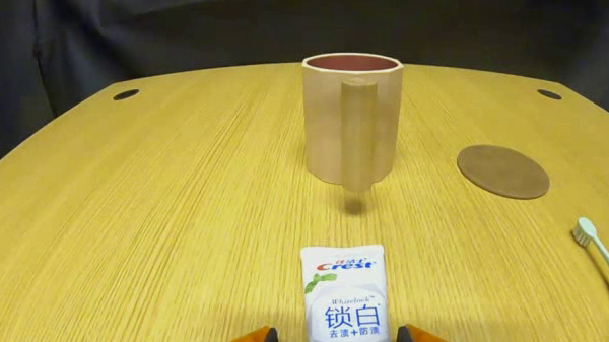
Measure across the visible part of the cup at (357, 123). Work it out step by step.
True size ≈ 6.6 cm
Opposite edges: (305, 123), (398, 123)
Size in the image = 398 - 305 = 93 px
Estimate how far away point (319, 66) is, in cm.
22.7
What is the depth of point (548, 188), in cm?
23.9
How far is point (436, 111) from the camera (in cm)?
36.0
